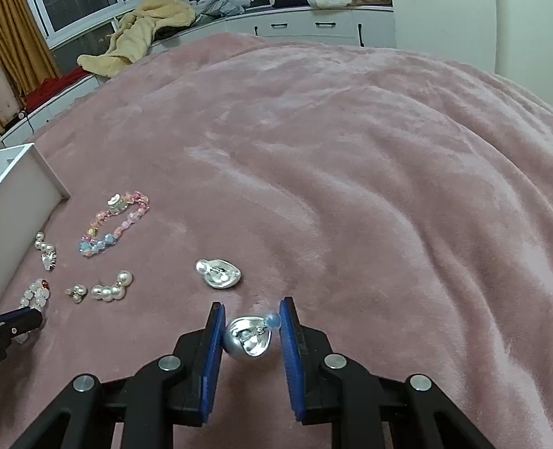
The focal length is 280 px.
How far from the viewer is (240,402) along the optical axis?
0.119 meters

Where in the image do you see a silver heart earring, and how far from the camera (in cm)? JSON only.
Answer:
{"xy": [249, 338], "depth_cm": 10.4}

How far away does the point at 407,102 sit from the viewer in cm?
27.1

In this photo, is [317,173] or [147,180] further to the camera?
[147,180]

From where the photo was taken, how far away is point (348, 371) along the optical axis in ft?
0.231

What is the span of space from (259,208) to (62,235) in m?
0.232

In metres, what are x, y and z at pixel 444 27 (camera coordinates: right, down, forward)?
(0.573, -0.656, 0.648)

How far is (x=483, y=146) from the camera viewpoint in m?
0.197

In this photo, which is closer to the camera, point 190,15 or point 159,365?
point 159,365

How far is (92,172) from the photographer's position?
327 mm

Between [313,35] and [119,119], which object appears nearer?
[119,119]

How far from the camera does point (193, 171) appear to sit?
0.275 m

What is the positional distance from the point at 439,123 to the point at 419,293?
182mm

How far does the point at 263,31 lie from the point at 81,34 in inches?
57.08

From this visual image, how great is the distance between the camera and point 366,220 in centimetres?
18.2

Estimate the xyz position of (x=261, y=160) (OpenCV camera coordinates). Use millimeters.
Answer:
(-14, -60, 261)

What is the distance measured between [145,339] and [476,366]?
0.190 m

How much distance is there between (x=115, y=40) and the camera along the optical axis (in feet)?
5.064
